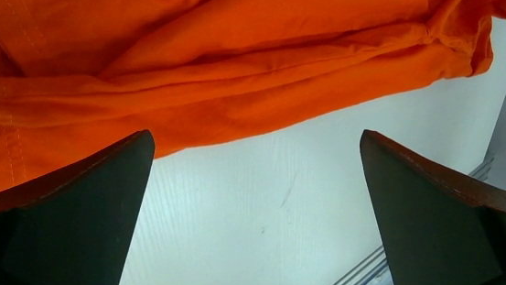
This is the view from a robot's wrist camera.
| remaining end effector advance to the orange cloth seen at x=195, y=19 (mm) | 87 |
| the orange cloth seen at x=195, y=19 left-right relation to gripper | left |
